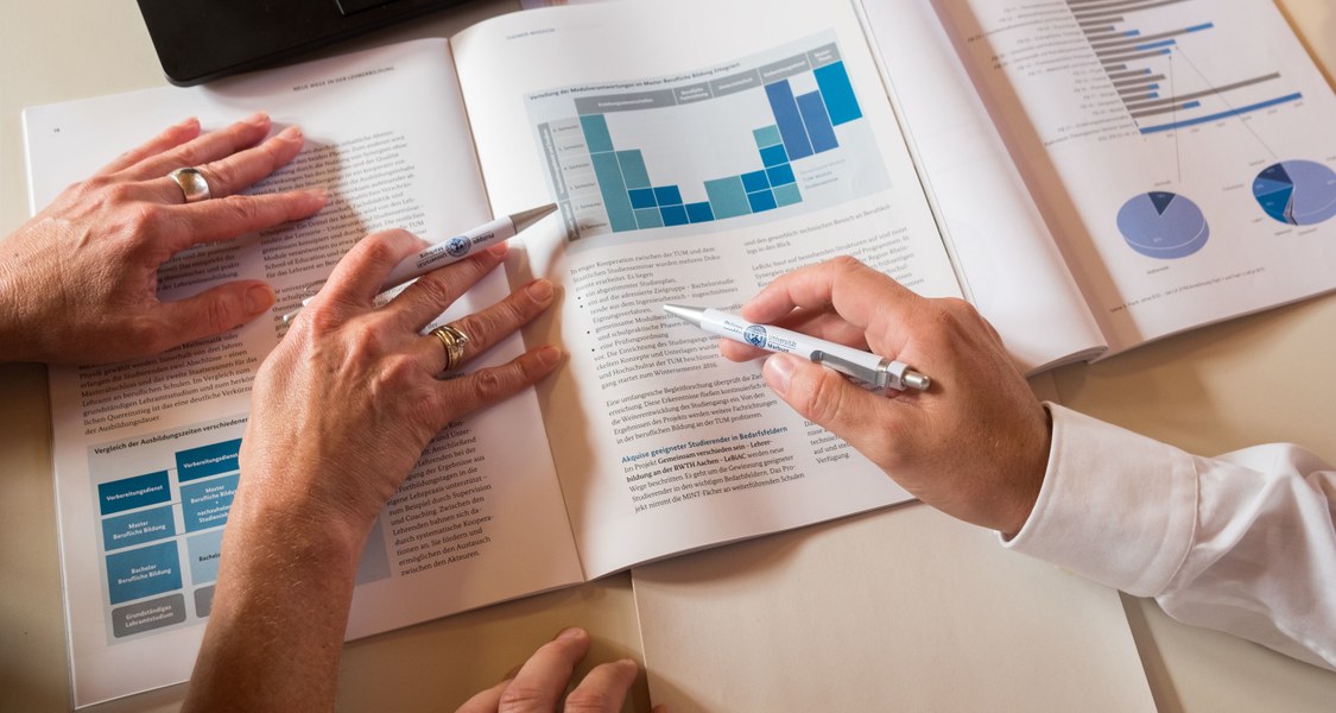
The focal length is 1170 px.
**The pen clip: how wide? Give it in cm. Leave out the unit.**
0.6

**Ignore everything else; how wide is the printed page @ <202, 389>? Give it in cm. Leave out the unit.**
23.9

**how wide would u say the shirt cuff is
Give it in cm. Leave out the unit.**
7.1

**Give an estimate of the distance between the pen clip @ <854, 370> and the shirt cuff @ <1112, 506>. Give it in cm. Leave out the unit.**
12.5

